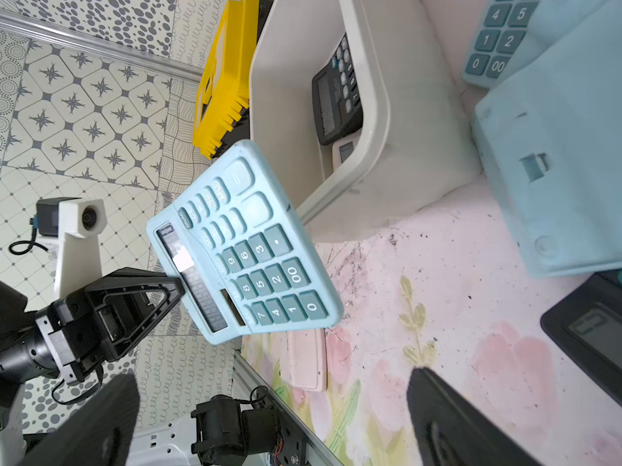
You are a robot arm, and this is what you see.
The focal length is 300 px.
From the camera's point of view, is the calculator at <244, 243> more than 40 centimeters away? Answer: no
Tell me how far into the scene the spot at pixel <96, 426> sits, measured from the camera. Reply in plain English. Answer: Depth: 7.0 centimeters.
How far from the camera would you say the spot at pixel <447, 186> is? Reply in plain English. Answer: The depth is 27.3 centimeters.
